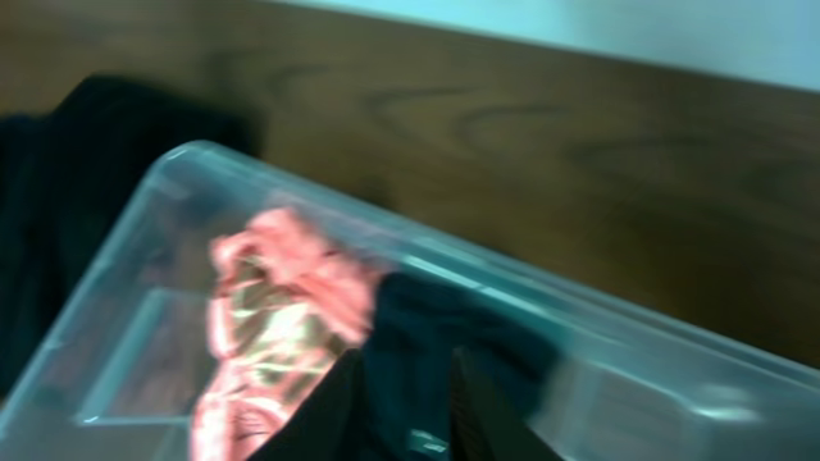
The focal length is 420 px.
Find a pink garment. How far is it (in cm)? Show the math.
Position in the image: (291, 302)
Edges: (208, 331), (350, 346)
Size in pixels = √((350 - 208)² + (346 - 331)²) = 143 px
True size ≈ 9.8 cm
Depth = focal length · true size / size in pixels = 420 · 9.8 / 143 = 28.8 cm
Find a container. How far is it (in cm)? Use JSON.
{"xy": [664, 392], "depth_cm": 28.7}
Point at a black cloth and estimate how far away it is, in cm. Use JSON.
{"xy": [78, 153], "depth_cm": 38.1}
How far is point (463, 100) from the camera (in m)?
0.39
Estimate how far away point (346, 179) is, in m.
0.38
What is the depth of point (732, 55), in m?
0.33
